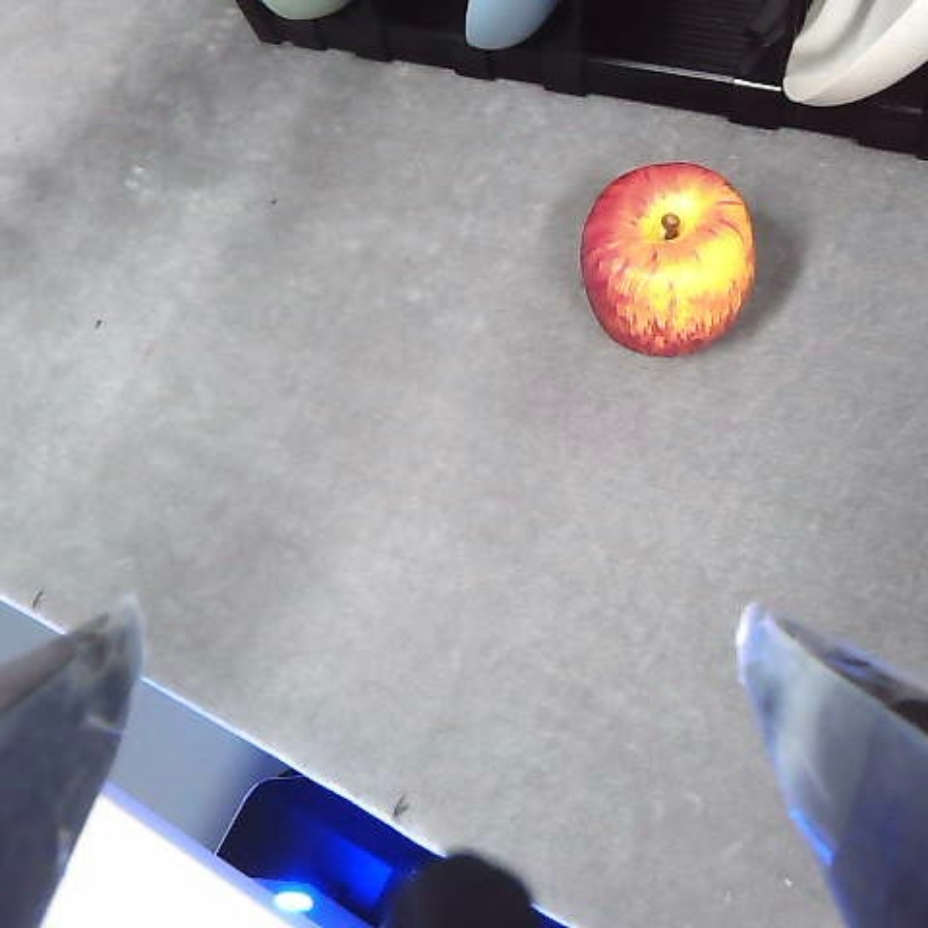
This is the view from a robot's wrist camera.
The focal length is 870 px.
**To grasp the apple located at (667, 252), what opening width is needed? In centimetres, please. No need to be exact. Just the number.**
7

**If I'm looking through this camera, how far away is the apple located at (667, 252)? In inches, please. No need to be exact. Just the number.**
13

